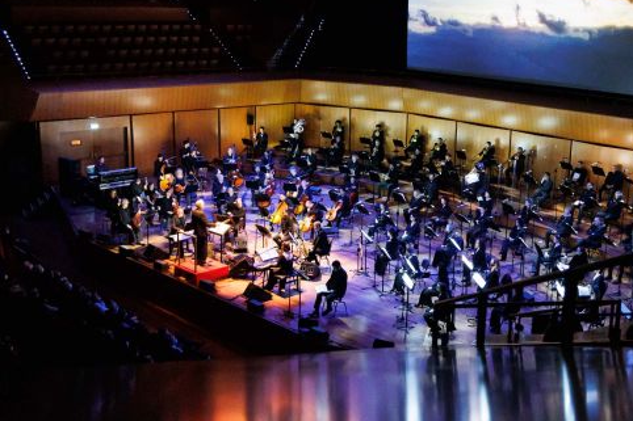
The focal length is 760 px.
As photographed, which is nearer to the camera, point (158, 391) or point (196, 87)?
point (158, 391)

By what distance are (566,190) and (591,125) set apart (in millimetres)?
1959

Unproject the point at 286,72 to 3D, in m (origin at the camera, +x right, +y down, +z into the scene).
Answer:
(-0.86, -4.06, 22.51)

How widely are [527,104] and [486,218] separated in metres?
5.99

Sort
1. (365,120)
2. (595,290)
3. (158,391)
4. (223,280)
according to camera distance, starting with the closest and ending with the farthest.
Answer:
(158,391), (595,290), (223,280), (365,120)

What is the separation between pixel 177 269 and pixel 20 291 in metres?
3.33

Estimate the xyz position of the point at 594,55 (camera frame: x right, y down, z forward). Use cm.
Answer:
(651, -363, 1730)

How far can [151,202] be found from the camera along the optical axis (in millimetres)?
15888

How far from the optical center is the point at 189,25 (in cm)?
2337

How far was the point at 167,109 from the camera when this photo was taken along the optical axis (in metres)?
20.9

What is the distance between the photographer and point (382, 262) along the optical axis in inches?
468

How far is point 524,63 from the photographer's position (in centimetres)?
1891

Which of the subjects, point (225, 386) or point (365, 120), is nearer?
point (225, 386)

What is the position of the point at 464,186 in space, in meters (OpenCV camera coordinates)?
(3.21, -0.51, 16.42)

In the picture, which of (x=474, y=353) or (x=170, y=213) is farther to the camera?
(x=170, y=213)

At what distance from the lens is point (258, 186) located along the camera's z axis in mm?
16435

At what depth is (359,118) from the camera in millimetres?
22591

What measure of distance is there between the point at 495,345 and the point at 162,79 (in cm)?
1637

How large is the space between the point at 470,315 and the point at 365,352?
705 centimetres

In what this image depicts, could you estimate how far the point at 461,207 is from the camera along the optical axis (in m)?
16.9

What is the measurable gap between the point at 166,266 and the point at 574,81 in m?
10.7

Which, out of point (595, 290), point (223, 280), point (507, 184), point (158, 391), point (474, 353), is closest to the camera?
point (158, 391)

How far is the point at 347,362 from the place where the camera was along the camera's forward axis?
4590 millimetres
